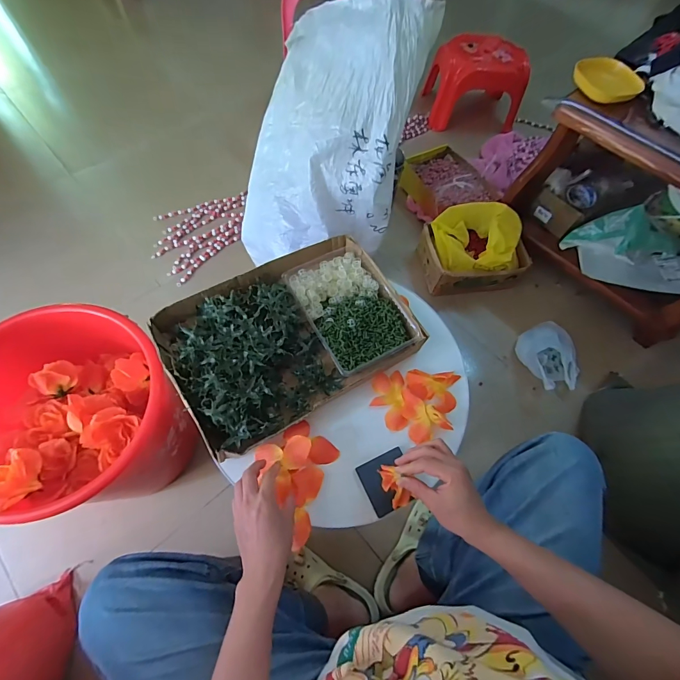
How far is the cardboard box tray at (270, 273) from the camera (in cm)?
63.0
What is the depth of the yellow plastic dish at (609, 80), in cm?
84.0
